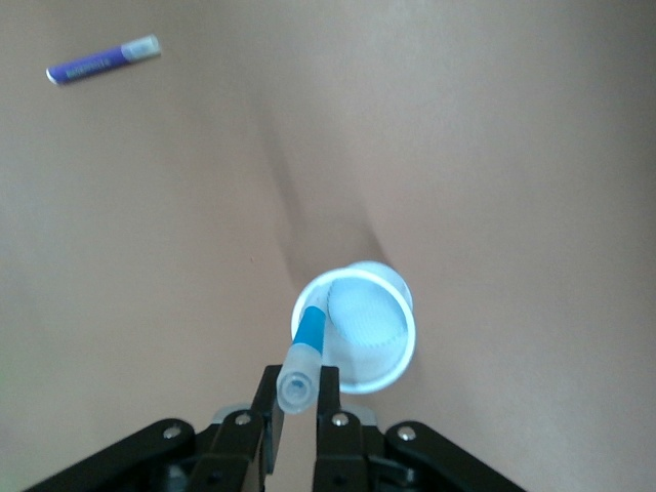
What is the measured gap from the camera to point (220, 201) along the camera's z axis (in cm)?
40.2

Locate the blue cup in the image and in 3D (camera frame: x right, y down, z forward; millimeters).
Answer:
[361,326], at (29, 74, 375)

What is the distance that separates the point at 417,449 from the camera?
10.3cm

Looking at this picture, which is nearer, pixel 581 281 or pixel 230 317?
pixel 581 281

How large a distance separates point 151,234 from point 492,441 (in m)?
0.396

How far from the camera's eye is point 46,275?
17.91 inches

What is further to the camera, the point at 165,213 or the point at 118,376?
the point at 118,376

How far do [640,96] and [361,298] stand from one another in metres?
0.284

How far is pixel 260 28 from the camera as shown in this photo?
379 mm

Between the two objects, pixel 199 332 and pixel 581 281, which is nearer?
pixel 581 281

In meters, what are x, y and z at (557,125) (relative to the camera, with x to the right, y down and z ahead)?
(0.191, -0.103, 0.332)

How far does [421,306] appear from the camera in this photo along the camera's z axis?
367 mm

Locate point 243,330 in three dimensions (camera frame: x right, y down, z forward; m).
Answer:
(-0.089, 0.085, 0.407)

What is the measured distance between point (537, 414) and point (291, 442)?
0.778 feet

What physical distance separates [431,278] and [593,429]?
19.2 centimetres

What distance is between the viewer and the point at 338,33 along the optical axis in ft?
1.194

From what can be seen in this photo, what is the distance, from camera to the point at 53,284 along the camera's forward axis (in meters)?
0.454

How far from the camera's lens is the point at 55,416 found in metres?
0.468
